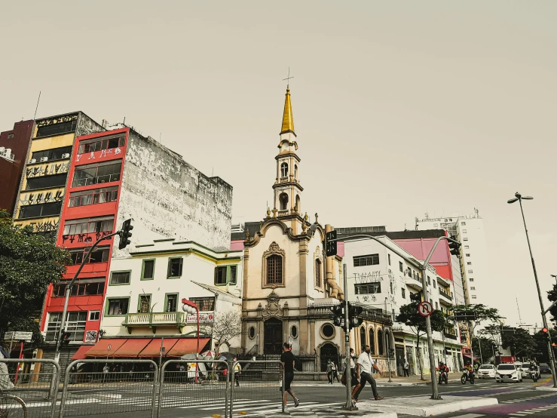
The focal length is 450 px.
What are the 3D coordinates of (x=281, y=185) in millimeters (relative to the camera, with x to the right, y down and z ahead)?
(310, -2442, 45906)

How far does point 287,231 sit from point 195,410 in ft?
106

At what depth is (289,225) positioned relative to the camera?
43938mm

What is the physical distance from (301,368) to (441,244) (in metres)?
44.0

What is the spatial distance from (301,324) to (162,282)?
12713mm

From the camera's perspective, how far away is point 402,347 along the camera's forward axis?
49.6 meters

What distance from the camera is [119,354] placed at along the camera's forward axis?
3569cm

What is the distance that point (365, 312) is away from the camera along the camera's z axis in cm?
4106

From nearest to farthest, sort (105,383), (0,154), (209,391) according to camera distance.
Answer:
(105,383)
(209,391)
(0,154)

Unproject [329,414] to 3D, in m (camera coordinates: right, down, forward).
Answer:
(1.35, 5.41, 11.75)

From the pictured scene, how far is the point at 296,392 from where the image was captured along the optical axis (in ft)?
70.2

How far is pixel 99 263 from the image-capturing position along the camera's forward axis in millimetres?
41750

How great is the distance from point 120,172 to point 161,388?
38.2 meters

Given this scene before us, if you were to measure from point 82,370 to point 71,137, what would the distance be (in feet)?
147

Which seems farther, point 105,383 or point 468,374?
point 468,374

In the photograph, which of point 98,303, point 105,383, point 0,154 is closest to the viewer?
point 105,383

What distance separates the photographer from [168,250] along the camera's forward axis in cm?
3959

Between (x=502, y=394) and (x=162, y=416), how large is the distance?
17.2 m

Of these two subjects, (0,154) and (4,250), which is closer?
(4,250)

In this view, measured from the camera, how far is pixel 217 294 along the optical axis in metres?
37.3

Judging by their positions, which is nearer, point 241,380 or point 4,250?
point 241,380

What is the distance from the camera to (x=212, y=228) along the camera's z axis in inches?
2206

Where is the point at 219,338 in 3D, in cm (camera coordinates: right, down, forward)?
(-476, 1047, 3616)
